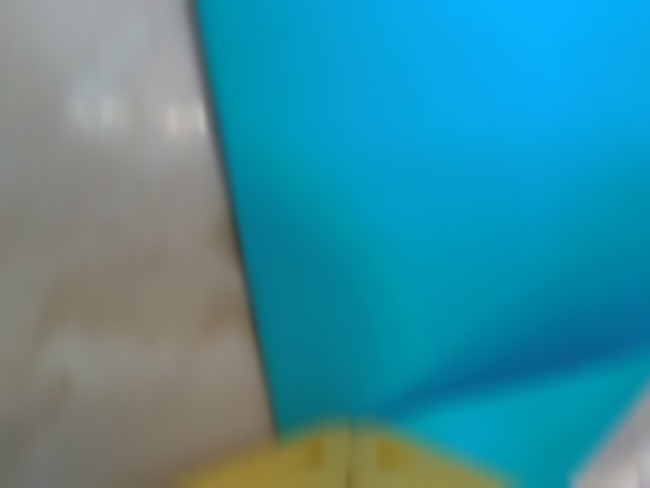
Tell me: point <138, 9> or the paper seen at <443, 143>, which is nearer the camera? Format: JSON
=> {"answer": "point <138, 9>"}
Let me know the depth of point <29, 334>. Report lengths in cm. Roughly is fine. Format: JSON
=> {"answer_cm": 7}
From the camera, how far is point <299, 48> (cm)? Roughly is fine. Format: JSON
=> {"answer_cm": 7}
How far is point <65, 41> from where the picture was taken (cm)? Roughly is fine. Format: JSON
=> {"answer_cm": 6}
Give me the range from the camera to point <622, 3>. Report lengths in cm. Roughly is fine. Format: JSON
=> {"answer_cm": 11}
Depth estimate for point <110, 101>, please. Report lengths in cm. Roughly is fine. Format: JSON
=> {"answer_cm": 6}
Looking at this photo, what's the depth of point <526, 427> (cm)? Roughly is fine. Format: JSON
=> {"answer_cm": 12}
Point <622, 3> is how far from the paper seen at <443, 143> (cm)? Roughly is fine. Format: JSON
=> {"answer_cm": 5}
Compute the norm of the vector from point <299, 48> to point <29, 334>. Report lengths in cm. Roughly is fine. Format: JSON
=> {"answer_cm": 5}
